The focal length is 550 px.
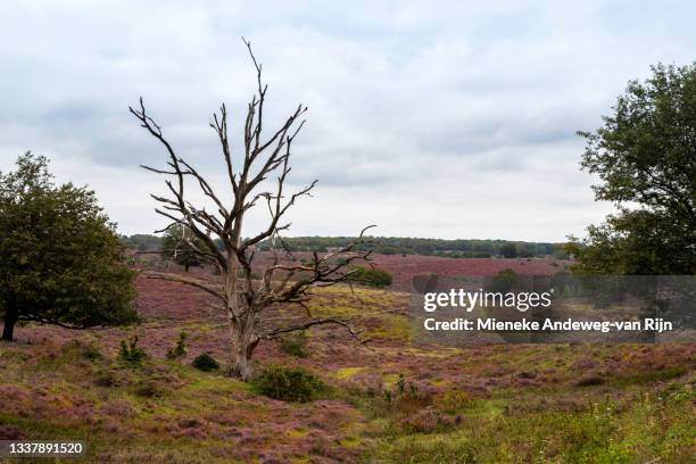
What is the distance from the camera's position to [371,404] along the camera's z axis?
84.4 feet

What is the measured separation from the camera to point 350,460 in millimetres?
15875

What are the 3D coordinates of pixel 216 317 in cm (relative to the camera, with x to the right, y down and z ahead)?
(-1422, 929, 5959)

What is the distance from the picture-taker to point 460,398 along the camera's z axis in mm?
24109

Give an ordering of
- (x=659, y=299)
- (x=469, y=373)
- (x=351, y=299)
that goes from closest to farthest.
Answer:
(x=659, y=299) → (x=469, y=373) → (x=351, y=299)

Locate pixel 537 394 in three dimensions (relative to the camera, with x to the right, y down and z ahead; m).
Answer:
(8.63, 7.38, 25.08)

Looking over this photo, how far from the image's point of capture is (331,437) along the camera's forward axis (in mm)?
18422

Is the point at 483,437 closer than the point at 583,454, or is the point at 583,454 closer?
the point at 583,454

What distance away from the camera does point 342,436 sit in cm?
1888

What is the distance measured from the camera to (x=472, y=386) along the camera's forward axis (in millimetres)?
28875

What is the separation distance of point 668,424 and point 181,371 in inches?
786

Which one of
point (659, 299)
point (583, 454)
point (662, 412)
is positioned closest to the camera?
point (583, 454)

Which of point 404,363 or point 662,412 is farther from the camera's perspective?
point 404,363

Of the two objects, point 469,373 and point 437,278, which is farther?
point 437,278

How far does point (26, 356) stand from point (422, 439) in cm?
1628

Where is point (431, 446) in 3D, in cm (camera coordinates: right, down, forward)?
(247, 635, 1630)

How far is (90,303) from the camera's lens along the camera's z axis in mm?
26828

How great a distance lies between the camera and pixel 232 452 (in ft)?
50.7

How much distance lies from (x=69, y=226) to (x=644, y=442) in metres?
26.1

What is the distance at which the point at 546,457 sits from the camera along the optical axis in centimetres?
1345

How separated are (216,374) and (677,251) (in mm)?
21888

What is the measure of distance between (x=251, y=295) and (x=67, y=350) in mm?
8377

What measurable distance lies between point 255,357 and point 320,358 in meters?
6.85
